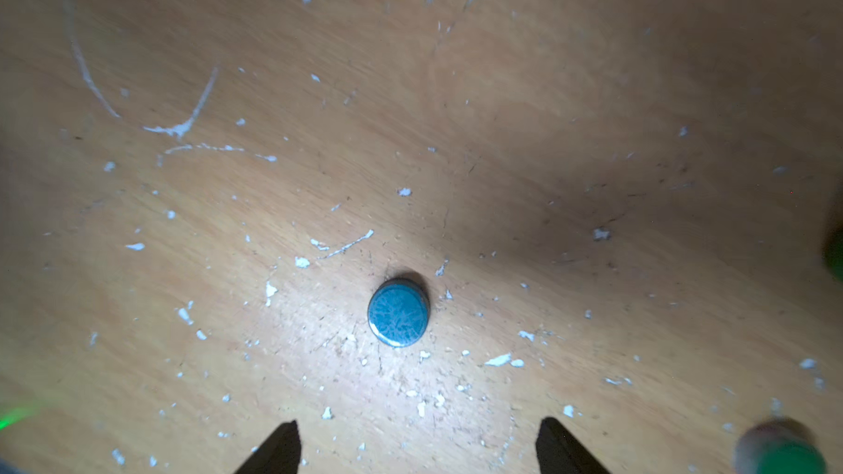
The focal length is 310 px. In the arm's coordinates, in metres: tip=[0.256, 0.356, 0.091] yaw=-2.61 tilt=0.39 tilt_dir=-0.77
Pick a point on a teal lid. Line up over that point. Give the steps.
Teal lid: at (398, 313)
Going straight down, the gripper lands at: (427, 343)
Offset right in the picture ≈ -0.014 m
Offset up in the picture ≈ 0.019 m
Picture right, in the arm's axes = (cos(yaw), sin(yaw)) = (cos(-2.61), sin(-2.61)) = (-0.862, -0.507)
Picture up, in the arm's axes = (-sin(yaw), cos(yaw)) = (0.507, -0.862)
Move = offset right × picture right + offset up × picture up = -0.014 × (-0.862, -0.507) + 0.019 × (0.507, -0.862) = (0.022, -0.009) m
Goal = tip + move = (0.256, 0.356) + (0.022, -0.009) = (0.278, 0.347) m
Length of the move = √(0.022² + (-0.009)²) = 0.024 m
Lined up to begin with (within 0.02 m)? 0.024 ≥ 0.02, so no
